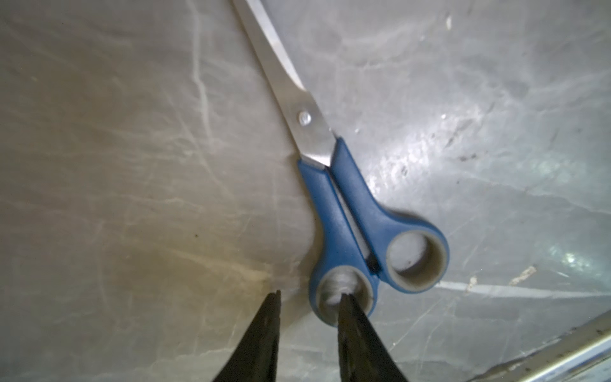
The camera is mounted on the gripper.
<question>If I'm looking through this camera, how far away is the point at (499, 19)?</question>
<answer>around 74 millimetres</answer>
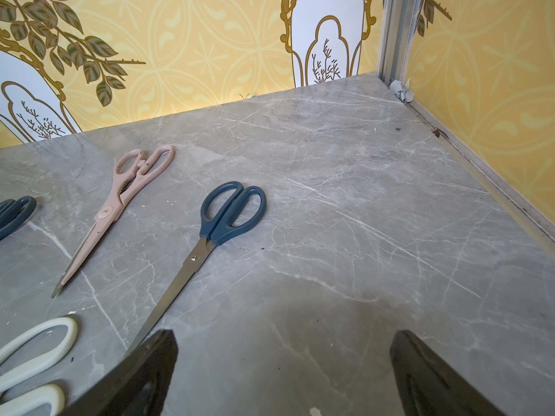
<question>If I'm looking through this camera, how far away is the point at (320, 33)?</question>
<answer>around 390 millimetres</answer>
